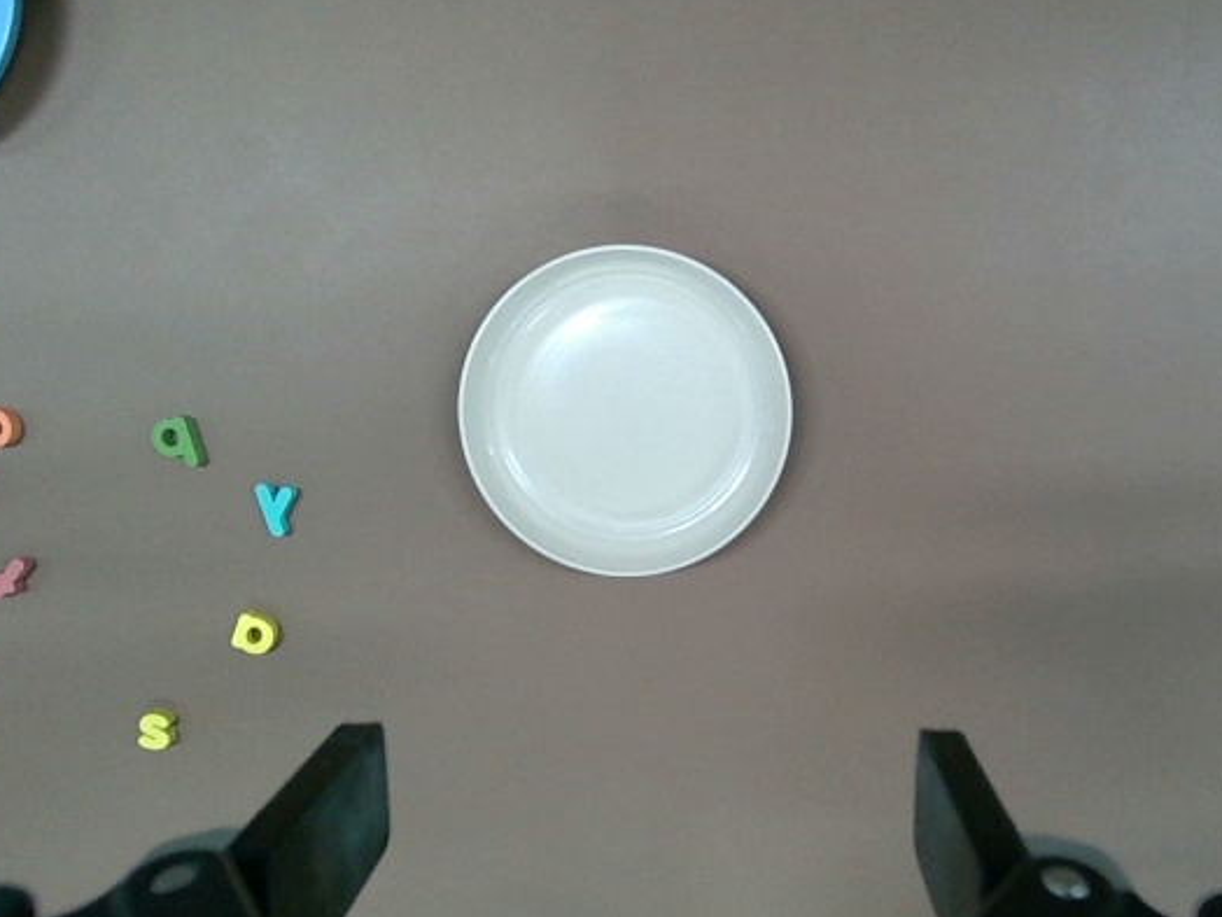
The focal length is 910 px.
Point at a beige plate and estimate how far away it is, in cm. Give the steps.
Location: (626, 407)
Endpoints: (458, 411), (794, 411)
Apparent span = 794 - 458 = 336 px
Actual span ~ 20.1 cm
Depth = focal length * actual span / apparent span = 910 * 20.1 / 336 = 54.4 cm
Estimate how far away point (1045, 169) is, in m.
0.541
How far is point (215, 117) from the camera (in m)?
0.543
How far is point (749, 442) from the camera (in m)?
0.553
